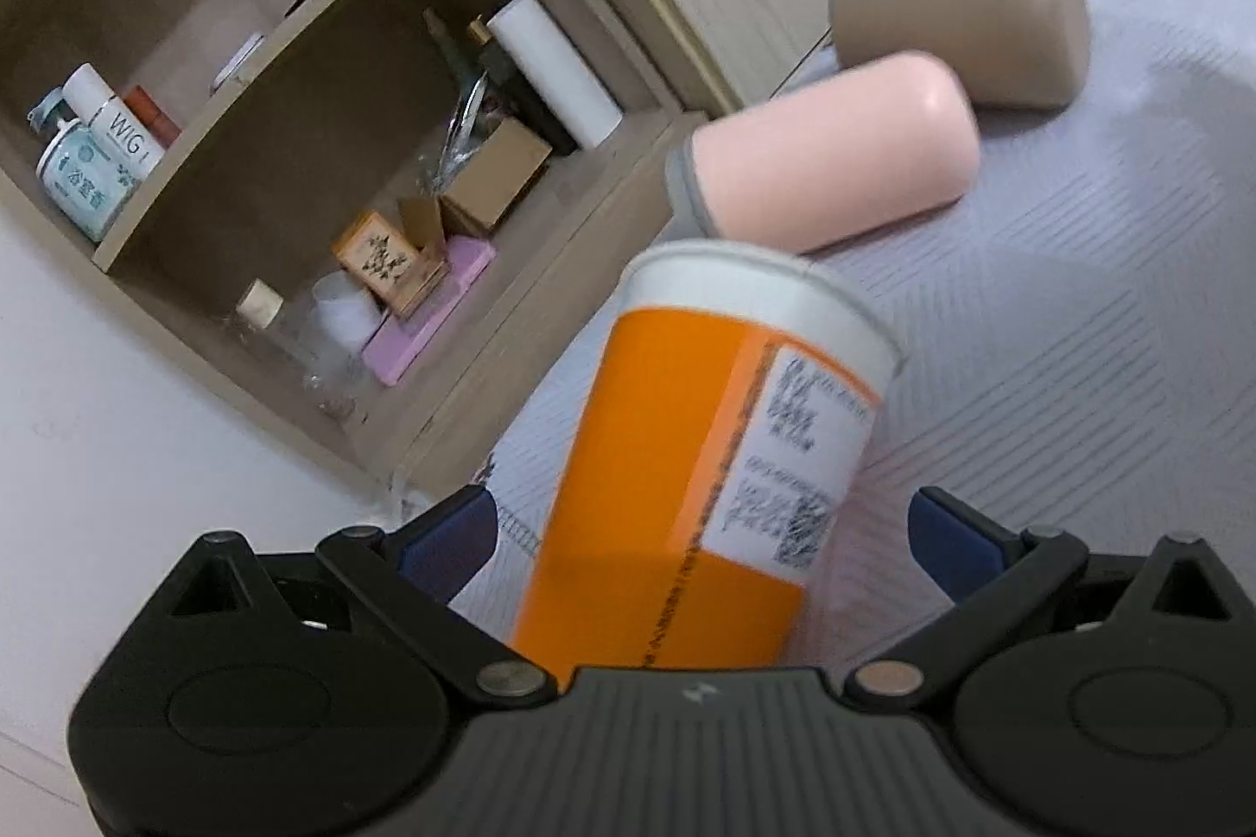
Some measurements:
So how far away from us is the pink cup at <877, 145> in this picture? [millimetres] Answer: Roughly 208 millimetres.
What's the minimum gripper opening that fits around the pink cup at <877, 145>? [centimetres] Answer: Around 5.7 centimetres, I'd say.
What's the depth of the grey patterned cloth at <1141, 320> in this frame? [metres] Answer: Maybe 0.162 metres.
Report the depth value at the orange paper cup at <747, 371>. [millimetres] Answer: The orange paper cup at <747, 371> sits about 140 millimetres away.
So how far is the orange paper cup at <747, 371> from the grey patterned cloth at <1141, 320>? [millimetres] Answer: Roughly 127 millimetres in a straight line.
